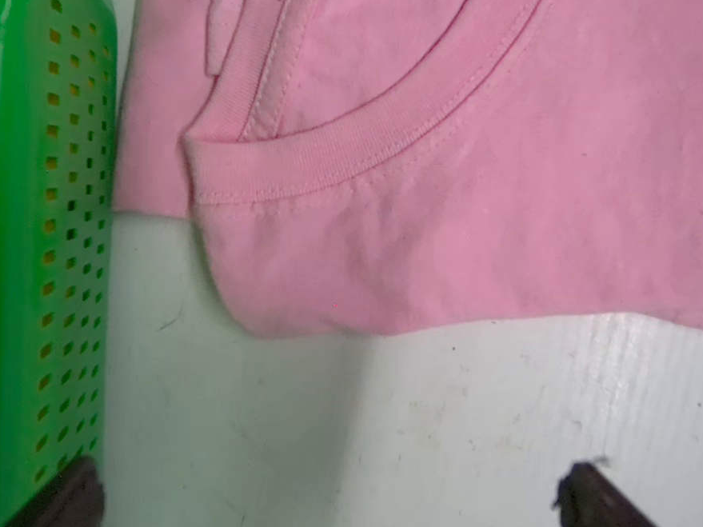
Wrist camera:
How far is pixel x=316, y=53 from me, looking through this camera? Pixel x=316, y=53 sits about 156 millimeters away.
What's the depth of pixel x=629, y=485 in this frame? 182 millimeters.
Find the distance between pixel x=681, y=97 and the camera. Depth: 156 millimeters.
